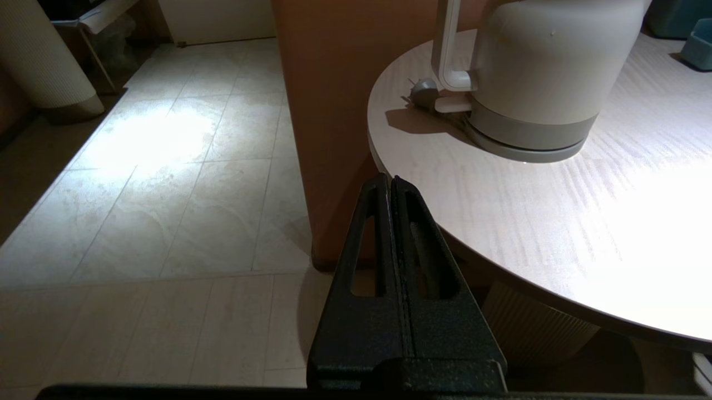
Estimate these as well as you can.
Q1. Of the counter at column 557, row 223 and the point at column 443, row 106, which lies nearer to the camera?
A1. The counter at column 557, row 223

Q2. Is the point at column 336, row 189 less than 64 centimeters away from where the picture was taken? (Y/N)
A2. N

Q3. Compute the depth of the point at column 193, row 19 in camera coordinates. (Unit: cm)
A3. 259.4 centimeters

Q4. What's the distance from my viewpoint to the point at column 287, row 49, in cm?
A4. 71.3 centimeters

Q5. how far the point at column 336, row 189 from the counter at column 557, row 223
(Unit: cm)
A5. 70.3 centimeters

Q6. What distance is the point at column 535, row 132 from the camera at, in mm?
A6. 373 millimeters

